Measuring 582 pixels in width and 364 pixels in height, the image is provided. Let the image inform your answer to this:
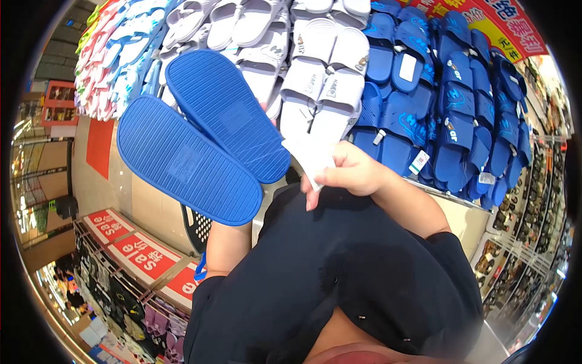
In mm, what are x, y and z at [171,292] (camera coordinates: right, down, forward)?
(-956, 857, 1016)

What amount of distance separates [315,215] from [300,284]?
12.9 centimetres

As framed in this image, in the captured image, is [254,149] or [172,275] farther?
[172,275]

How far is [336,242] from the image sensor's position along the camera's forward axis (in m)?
0.256

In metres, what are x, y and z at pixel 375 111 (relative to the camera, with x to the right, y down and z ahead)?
(0.229, -0.200, 0.472)

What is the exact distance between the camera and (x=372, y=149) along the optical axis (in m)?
0.517

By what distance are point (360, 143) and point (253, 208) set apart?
1.425ft

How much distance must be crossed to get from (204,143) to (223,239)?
0.640ft

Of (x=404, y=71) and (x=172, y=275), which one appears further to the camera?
(x=172, y=275)

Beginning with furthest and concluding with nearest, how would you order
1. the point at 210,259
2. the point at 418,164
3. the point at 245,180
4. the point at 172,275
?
the point at 172,275
the point at 418,164
the point at 210,259
the point at 245,180

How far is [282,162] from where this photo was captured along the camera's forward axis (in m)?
0.289

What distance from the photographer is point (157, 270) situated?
3.668 ft

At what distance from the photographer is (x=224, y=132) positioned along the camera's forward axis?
23.6 cm

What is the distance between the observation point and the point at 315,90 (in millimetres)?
422

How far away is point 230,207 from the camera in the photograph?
23.0 centimetres

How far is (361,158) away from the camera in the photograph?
0.224 metres

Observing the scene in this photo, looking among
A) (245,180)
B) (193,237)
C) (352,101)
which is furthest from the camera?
(193,237)

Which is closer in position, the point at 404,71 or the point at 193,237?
the point at 404,71

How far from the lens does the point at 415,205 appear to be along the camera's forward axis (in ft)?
0.858

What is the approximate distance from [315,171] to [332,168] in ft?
0.070

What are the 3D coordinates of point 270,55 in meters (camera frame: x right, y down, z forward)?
(-0.062, -0.307, 0.376)

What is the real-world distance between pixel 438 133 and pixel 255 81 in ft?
1.891

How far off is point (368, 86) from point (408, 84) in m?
0.128
